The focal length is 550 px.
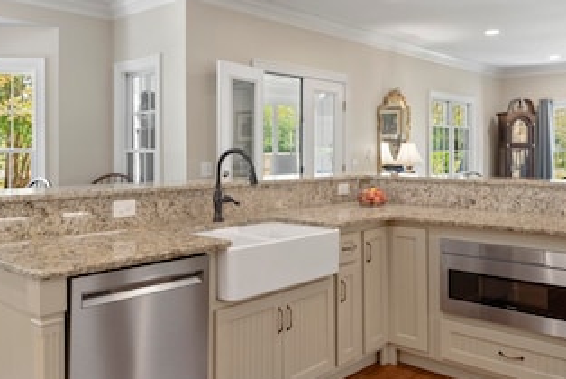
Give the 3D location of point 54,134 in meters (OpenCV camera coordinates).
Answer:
(-2.10, -0.51, 4.90)

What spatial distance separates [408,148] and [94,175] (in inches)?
135

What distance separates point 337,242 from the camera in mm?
2785

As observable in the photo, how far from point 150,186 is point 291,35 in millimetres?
3112

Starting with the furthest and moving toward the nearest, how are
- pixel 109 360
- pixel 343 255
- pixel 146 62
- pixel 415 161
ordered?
pixel 415 161 → pixel 146 62 → pixel 343 255 → pixel 109 360

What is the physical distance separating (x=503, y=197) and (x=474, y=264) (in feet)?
2.07

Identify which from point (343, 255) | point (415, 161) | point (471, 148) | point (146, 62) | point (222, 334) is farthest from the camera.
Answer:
point (471, 148)

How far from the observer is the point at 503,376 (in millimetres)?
2966

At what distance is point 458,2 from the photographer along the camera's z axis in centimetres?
525

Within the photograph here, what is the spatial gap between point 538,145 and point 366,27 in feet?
15.2

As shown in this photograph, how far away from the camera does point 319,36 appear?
5768 millimetres

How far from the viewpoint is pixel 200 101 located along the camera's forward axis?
15.0 feet

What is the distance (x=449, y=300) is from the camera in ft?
10.2

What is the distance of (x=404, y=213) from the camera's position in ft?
10.9

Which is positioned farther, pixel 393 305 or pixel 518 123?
pixel 518 123

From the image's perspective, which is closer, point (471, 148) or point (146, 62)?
point (146, 62)

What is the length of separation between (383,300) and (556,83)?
756 cm

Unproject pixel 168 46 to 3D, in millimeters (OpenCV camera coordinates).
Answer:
(-986, -1235, 4571)

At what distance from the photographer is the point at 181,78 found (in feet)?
14.6

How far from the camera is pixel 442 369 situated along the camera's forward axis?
10.6 feet

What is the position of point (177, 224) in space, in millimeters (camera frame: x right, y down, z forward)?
(-562, 181, 2884)

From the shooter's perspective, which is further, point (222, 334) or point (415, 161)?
point (415, 161)

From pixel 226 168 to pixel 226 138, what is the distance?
30cm
